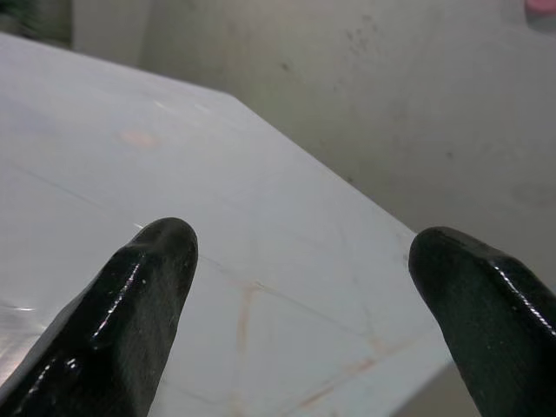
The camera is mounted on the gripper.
the spot at pixel (353, 69) z-depth (cm): 91
range the spot at pixel (345, 314) to the spot at pixel (195, 94) (cm): 63
farther from lens, the spot at pixel (195, 94) or the spot at pixel (347, 31): spot at pixel (347, 31)
measured distance the spot at pixel (353, 69) to the spot at pixel (472, 388) (cm): 93
